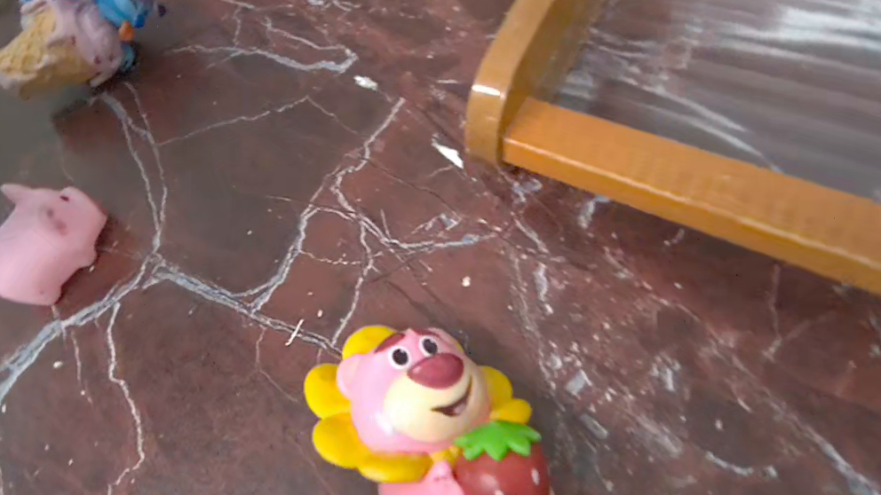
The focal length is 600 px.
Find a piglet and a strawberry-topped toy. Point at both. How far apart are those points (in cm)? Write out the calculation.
Piglet: pixel (36, 249), depth ≈ 21.4 cm
Strawberry-topped toy: pixel (421, 416), depth ≈ 14.2 cm
Offset in the image plane ≈ 13.9 cm
Depth offset = 21.4 - 14.2 = 7.2 cm
Distance = sqrt(offset in the image plane^2 + depth offset^2) = sqrt(13.9^2 + 7.2^2) = 15.7 cm
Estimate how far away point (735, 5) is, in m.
0.21
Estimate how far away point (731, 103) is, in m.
0.19
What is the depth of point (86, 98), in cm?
27.8
